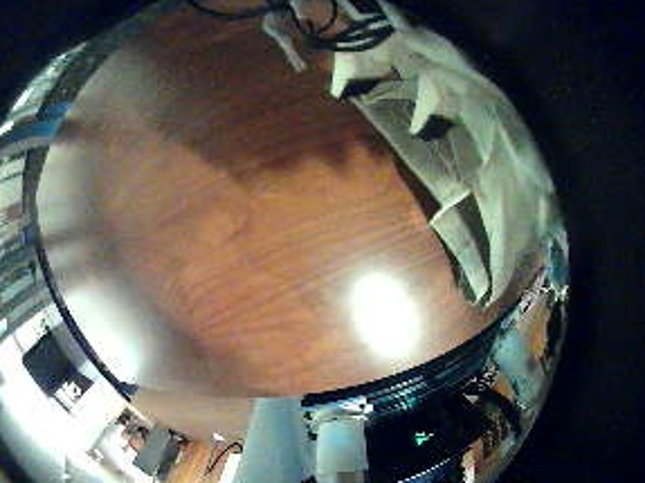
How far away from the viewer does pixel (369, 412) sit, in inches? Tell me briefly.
The distance between the lens and pixel (369, 412) is 9.3 inches.
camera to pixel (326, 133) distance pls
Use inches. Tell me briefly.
From the lens, pixel (326, 133) is about 3.9 inches away.
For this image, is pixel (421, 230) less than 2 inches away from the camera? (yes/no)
no
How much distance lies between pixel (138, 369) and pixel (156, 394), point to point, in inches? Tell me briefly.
Measured in 3D, the distance from pixel (138, 369) to pixel (156, 394) is 95.4 inches.
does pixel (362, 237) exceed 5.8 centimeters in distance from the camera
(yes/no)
yes
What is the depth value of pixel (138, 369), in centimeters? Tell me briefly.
The camera sees pixel (138, 369) at a depth of 11.0 centimeters.
